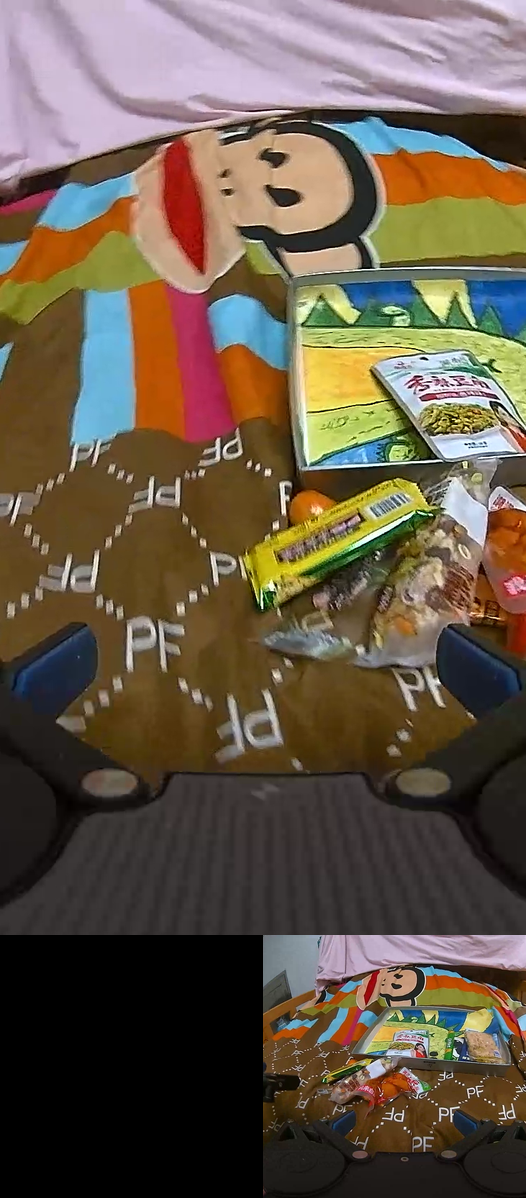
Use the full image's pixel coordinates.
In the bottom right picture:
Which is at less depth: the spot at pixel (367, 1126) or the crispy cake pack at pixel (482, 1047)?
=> The spot at pixel (367, 1126).
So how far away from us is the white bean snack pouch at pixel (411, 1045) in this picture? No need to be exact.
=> 34 cm.
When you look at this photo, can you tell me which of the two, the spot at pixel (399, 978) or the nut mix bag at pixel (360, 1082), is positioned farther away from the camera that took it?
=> The spot at pixel (399, 978).
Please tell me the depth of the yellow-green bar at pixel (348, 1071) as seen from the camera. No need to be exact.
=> 28 cm.
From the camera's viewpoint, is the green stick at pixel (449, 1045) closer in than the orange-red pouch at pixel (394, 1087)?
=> No.
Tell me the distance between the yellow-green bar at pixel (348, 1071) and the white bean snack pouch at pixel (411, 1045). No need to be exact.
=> 15 cm.
